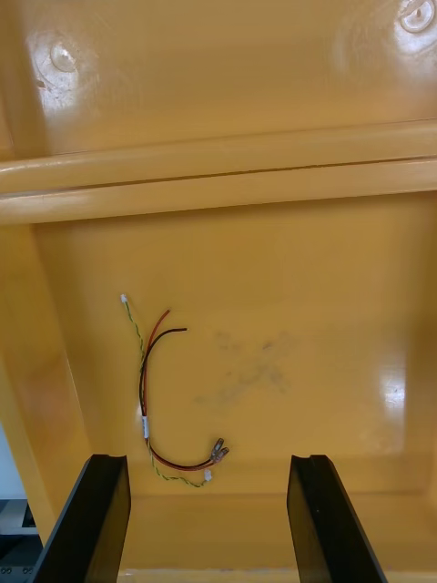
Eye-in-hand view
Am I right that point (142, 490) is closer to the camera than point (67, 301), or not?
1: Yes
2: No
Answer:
2
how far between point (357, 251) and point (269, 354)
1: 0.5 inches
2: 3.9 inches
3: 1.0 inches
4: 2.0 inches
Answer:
2
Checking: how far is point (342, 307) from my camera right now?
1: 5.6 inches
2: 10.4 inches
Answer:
2
